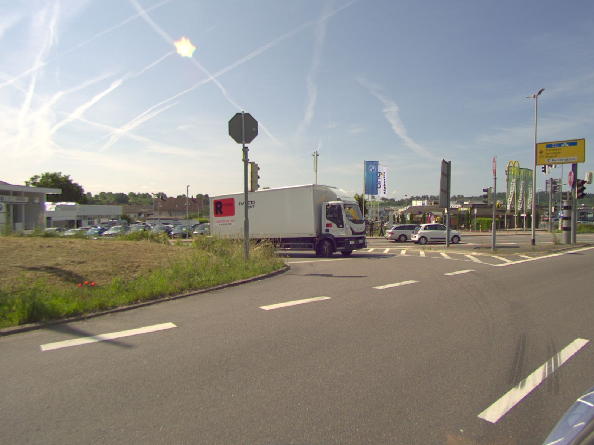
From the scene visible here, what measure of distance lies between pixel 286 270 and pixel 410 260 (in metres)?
5.76

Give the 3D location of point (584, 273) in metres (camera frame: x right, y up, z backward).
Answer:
(8.08, -1.36, -10.46)

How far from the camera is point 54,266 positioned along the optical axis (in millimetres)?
8834

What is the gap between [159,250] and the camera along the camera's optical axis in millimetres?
13300

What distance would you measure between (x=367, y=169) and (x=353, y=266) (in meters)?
29.4

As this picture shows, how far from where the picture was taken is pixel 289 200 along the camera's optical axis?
18.9 m

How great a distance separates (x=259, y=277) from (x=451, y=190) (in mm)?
17384

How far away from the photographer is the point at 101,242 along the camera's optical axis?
14880mm

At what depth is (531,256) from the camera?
1502 centimetres

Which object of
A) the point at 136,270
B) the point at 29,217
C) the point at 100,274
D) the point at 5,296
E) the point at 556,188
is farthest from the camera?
the point at 29,217

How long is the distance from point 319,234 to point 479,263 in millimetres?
7694

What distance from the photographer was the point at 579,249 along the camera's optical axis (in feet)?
60.2

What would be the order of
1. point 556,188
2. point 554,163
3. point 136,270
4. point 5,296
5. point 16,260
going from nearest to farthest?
1. point 5,296
2. point 136,270
3. point 16,260
4. point 554,163
5. point 556,188

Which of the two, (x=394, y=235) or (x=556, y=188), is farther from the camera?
(x=556, y=188)

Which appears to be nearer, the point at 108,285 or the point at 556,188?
the point at 108,285

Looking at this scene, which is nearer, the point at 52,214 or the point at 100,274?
the point at 100,274

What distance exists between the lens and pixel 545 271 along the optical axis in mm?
10610

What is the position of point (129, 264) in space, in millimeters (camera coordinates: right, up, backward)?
(-4413, -1067, -9660)

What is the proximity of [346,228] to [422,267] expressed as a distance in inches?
246

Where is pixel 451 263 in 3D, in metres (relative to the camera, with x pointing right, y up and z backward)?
(5.34, -1.37, -12.80)

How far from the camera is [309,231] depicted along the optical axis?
60.1 feet

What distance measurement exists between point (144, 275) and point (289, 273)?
4.21m

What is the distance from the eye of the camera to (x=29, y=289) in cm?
615
